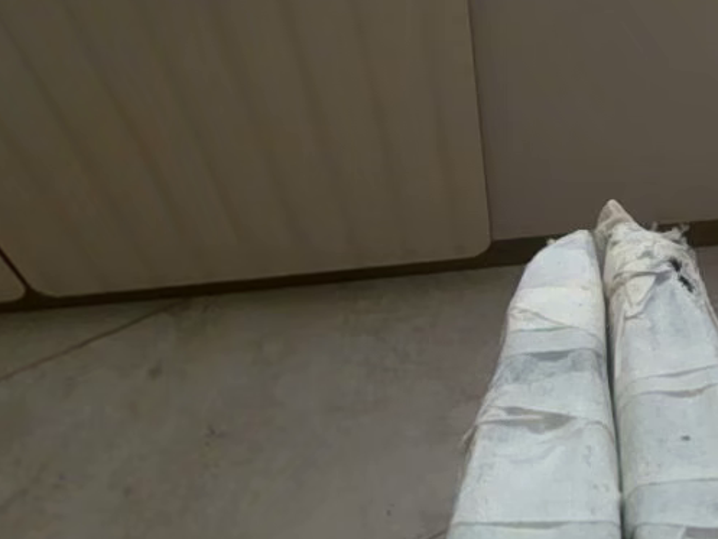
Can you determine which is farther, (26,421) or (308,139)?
(26,421)

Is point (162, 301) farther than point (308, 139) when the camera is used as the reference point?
Yes

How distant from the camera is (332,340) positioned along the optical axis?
89.3cm

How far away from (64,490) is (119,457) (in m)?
0.051

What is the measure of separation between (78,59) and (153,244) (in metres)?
0.209

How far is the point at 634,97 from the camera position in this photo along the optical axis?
71.6 cm

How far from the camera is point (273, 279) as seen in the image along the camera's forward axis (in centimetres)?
94.4

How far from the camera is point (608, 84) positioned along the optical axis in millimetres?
706

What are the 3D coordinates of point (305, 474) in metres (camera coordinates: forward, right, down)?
(0.812, -0.042, 0.177)

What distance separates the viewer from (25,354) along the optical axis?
949mm

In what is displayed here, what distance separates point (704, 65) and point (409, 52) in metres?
0.229

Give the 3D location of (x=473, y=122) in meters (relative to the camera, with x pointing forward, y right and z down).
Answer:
(0.726, 0.091, -0.115)

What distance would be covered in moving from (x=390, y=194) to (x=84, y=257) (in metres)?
0.283

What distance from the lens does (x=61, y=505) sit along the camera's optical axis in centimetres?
84.0

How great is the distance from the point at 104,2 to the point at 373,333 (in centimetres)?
37.9

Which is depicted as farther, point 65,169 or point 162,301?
point 162,301

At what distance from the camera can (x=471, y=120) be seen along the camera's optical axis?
2.373ft

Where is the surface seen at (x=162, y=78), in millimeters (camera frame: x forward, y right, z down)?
(701, -135, -135)

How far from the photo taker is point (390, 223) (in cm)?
82.8

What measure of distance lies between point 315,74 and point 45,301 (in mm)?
433

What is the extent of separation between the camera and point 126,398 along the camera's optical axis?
0.897 m
